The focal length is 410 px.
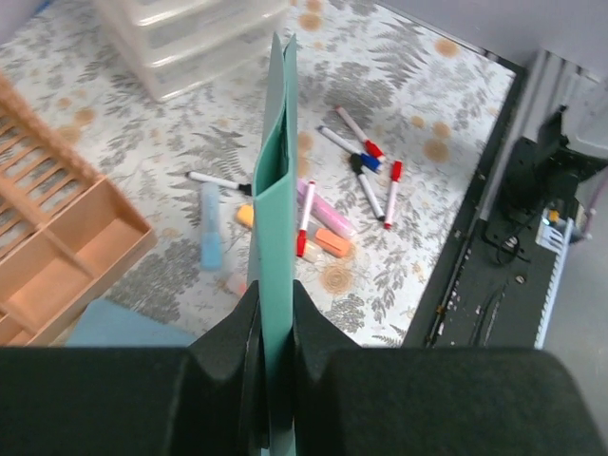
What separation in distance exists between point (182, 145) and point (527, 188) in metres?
0.48

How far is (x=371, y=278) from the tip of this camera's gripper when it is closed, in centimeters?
39.9

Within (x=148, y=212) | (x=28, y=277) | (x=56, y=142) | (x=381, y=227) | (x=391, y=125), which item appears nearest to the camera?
(x=28, y=277)

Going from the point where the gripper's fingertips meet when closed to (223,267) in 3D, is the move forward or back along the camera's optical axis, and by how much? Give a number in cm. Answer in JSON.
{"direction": "forward", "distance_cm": 36.0}

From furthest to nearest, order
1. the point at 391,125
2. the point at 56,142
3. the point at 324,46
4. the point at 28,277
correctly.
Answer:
the point at 324,46 > the point at 391,125 > the point at 56,142 > the point at 28,277

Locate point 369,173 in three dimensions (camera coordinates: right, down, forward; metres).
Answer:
(0.093, -0.078, 0.594)

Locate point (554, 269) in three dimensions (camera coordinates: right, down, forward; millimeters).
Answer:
(345, 57, 577)

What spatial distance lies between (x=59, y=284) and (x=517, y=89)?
764 mm

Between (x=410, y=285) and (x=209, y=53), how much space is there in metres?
0.42

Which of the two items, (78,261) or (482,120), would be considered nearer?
(78,261)

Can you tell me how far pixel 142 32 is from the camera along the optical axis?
0.48 metres

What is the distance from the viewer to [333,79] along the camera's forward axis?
65.2 centimetres

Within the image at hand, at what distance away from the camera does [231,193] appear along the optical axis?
548mm

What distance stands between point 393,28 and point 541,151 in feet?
1.14

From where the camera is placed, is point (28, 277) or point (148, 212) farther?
point (148, 212)

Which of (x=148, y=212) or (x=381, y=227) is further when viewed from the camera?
(x=381, y=227)

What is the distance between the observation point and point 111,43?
2.006ft

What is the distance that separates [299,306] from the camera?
111mm

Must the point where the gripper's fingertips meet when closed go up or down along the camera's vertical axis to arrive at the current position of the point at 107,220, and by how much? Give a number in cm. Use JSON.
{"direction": "up", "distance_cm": 2.9}

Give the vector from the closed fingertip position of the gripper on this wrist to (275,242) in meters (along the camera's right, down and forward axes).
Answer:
(0.002, -0.017, -0.055)

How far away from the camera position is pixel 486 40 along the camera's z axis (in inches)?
30.02

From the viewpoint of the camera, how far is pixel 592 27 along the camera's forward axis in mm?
691

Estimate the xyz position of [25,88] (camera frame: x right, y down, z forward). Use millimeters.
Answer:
(-397, -198, 560)

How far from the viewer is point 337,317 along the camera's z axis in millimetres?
507

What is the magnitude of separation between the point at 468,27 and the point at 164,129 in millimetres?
574

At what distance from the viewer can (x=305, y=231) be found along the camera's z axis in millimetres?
516

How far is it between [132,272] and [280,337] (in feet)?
1.45
